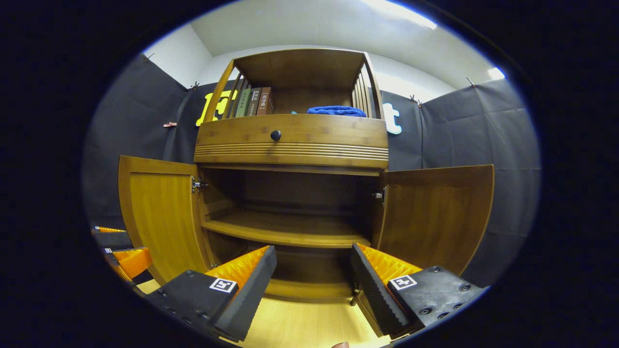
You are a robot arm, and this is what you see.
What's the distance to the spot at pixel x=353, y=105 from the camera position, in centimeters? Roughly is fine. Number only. 77
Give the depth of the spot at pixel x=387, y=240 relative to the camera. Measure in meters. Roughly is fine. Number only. 0.30
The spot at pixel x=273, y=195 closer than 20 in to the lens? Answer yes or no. no
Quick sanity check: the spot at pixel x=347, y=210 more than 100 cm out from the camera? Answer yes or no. no
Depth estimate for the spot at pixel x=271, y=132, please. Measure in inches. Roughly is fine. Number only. 15
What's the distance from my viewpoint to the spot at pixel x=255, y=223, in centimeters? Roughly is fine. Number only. 54
